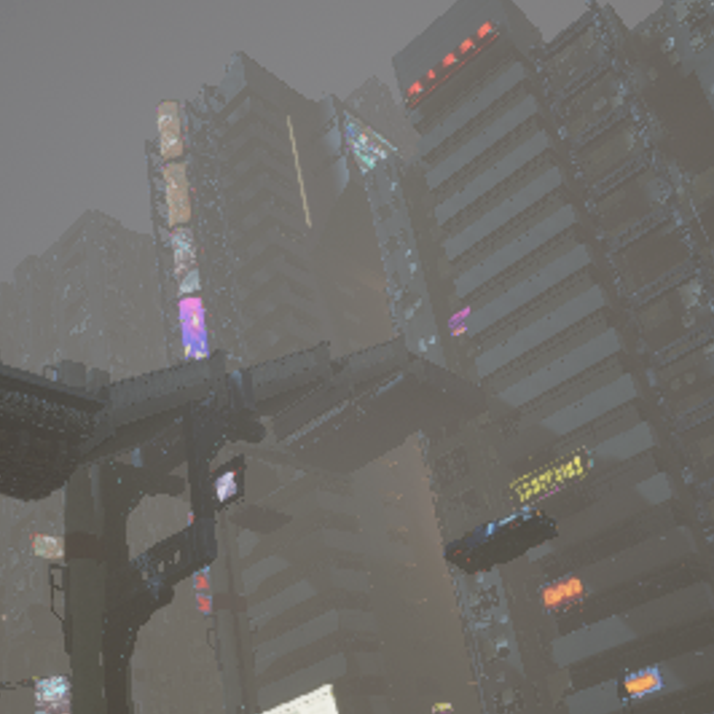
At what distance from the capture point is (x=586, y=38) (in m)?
58.7

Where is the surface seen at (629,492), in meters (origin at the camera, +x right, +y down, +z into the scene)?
(14.23, 7.02, 42.54)

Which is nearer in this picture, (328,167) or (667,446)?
(667,446)

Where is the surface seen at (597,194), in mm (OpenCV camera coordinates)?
(14589, -9563, 51505)

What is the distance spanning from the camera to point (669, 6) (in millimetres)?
54522

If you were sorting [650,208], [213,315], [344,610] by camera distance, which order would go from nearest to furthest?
[650,208], [344,610], [213,315]

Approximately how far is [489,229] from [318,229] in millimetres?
25294

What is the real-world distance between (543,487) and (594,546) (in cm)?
452

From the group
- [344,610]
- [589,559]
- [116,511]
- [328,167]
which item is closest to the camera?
[116,511]

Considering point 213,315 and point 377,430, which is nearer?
point 377,430

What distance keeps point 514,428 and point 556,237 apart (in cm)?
1175

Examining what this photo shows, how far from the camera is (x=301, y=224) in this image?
260 feet

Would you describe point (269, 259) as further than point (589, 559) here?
Yes

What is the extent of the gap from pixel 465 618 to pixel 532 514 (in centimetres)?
2071

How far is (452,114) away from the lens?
61.0m

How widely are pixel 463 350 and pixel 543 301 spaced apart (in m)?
8.50

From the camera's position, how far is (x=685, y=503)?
137 feet

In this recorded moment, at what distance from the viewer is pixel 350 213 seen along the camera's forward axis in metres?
78.7

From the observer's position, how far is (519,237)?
53.3m

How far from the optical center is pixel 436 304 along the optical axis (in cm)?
5958

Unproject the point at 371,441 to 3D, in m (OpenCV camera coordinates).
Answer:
(1.19, 5.47, 54.32)

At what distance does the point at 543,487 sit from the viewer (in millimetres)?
46091

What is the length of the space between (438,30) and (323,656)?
44.8 meters
